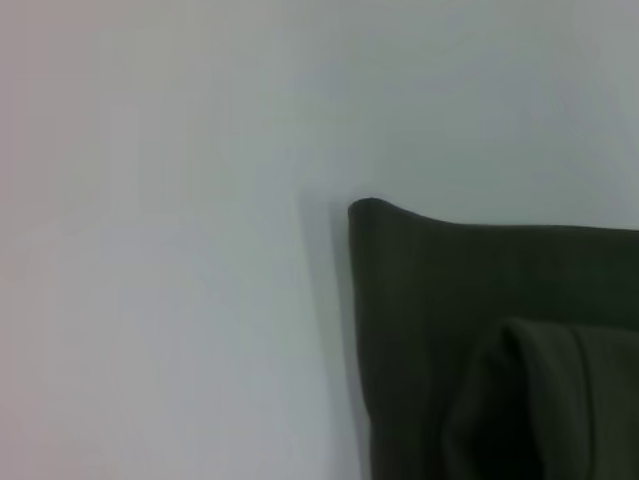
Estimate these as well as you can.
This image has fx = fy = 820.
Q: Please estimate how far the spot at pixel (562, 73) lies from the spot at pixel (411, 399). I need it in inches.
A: The distance separating the spot at pixel (562, 73) and the spot at pixel (411, 399) is roughly 5.9 inches.
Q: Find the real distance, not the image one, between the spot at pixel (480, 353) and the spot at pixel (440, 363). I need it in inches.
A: Measured in 3D, the distance from the spot at pixel (480, 353) to the spot at pixel (440, 363) is 0.5 inches.
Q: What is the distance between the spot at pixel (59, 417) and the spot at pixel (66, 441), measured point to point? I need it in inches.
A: The 3D distance between the spot at pixel (59, 417) and the spot at pixel (66, 441) comes to 0.2 inches.
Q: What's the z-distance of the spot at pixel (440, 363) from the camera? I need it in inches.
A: Relative to the camera, the spot at pixel (440, 363) sits at a depth of 9.2 inches.
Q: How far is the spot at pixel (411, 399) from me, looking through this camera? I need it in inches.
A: From the viewpoint of this photo, the spot at pixel (411, 399) is 9.0 inches away.
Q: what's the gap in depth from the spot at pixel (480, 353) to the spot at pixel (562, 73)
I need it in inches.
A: From the camera, the spot at pixel (562, 73) is more distant than the spot at pixel (480, 353) by 2.9 inches.
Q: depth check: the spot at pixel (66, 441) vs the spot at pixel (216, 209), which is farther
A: Comparing how far the spot at pixel (66, 441) and the spot at pixel (216, 209) are from the camera, the farther is the spot at pixel (216, 209).
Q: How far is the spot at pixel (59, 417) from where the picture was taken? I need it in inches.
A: The estimated depth of the spot at pixel (59, 417) from the camera is 7.6 inches.
